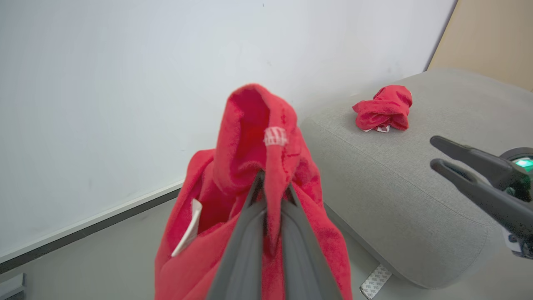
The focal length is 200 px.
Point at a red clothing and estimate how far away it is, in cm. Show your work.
Pixel: (382, 111)
Edges: (382, 88), (382, 126)
Apparent size = 126 - 88 = 38 px
Physical size ≈ 10.0 cm
Distance = focal length × physical size / apparent size = 200 × 10.0 / 38 = 52.6 cm
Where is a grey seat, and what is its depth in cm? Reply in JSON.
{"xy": [432, 236], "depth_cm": 41.1}
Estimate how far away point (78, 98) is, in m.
0.47
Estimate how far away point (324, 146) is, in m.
0.59
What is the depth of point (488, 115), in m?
0.57
